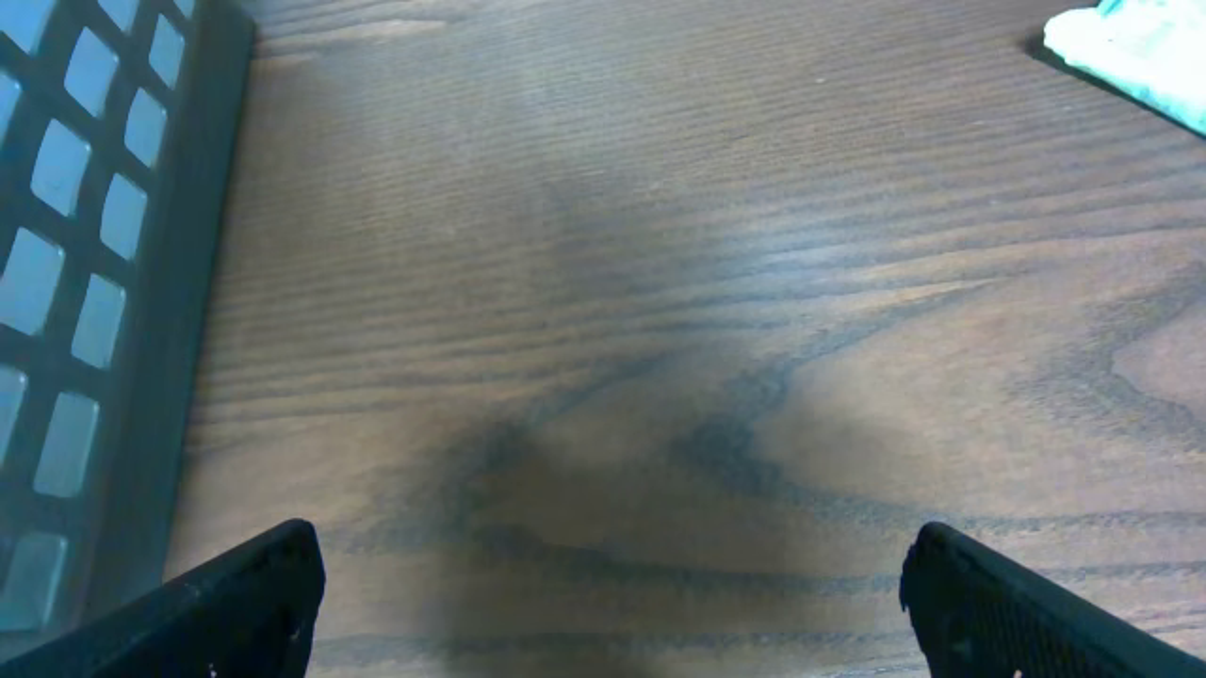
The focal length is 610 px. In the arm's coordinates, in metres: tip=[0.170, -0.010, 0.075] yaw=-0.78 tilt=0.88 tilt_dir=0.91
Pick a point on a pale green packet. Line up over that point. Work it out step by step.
Pale green packet: at (1133, 40)
Where the gripper would land: (643, 582)
Error right in the image ≈ 0.181 m
Error up in the image ≈ 0.184 m
Image right, in the arm's axes = (cos(yaw), sin(yaw)) = (cos(-0.78), sin(-0.78)) = (0.711, -0.703)
Image up, in the arm's axes = (-sin(yaw), cos(yaw)) = (0.703, 0.711)
Move = error right × image right + error up × image up = 0.181 × (0.711, -0.703) + 0.184 × (0.703, 0.711) = (0.258, 0.004) m
Target = tip + move = (0.170, -0.010) + (0.258, 0.004) = (0.428, -0.006) m
Distance to move = √(0.258² + 0.004²) = 0.258 m
Lined up to begin with (within 0.02 m)? 0.258 ≥ 0.02, so no
